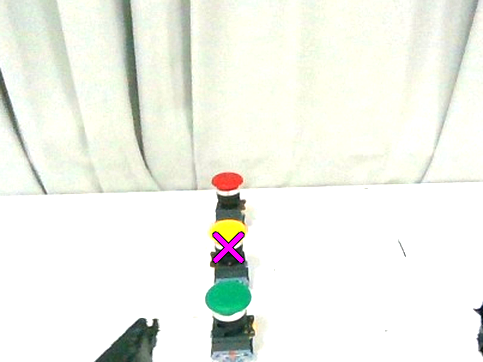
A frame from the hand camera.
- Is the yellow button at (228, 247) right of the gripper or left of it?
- left
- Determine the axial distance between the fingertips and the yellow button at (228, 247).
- 31.9cm
